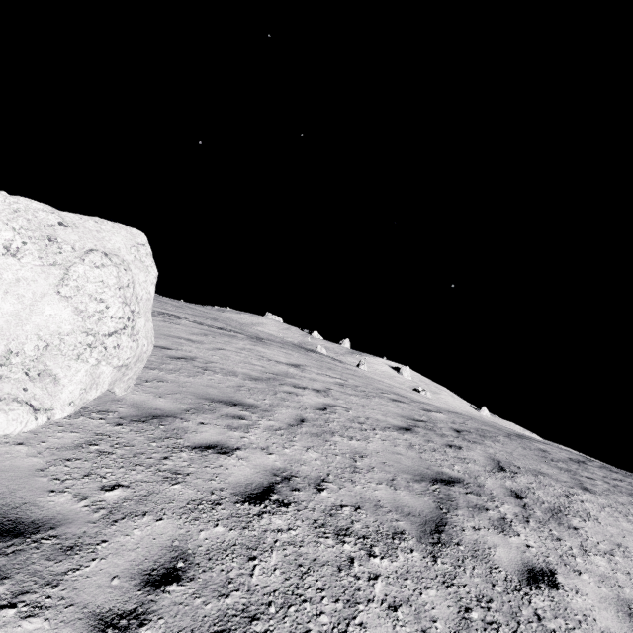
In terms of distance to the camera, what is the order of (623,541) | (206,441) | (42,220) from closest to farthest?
1. (42,220)
2. (206,441)
3. (623,541)

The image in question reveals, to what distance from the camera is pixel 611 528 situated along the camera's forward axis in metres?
5.41

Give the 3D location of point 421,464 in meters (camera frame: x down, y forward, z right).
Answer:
(2.79, 5.96, 1.99)

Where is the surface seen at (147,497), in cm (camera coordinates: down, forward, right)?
(173, 302, -161)

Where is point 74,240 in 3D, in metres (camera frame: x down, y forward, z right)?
(-0.27, 1.14, -0.87)

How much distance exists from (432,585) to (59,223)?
4.00 meters

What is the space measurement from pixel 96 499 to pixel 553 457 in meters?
12.5

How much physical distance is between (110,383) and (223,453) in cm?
349

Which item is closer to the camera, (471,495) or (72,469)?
(72,469)

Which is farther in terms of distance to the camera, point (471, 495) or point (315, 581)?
point (471, 495)

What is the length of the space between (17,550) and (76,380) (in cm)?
220

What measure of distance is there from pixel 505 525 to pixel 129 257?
225 inches

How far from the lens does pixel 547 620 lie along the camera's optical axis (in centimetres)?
298

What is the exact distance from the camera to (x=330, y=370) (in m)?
14.6

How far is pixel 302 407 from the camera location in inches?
288

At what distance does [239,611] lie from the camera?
2.21m

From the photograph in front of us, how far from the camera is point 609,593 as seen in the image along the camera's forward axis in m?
3.64

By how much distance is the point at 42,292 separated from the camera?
996 mm

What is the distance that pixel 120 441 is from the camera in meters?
3.82

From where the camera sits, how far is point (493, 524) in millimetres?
4438

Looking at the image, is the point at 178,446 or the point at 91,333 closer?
the point at 91,333

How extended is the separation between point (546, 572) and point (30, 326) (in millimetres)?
5395

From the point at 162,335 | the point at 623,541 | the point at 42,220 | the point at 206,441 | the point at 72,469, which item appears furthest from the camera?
the point at 162,335
